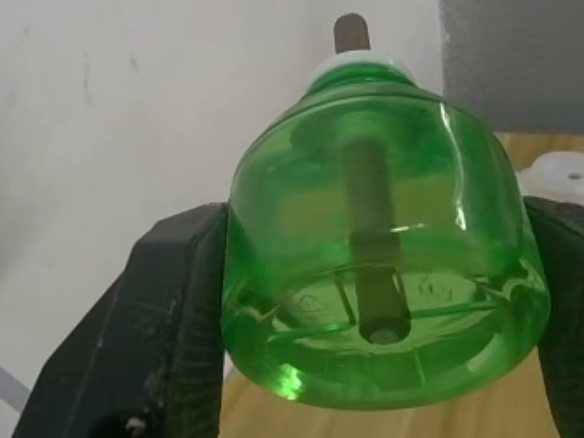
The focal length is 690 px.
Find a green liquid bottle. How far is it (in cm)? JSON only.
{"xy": [384, 281], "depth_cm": 7.9}
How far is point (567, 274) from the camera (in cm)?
8.1
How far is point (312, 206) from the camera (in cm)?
8.3
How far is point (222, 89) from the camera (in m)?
0.34
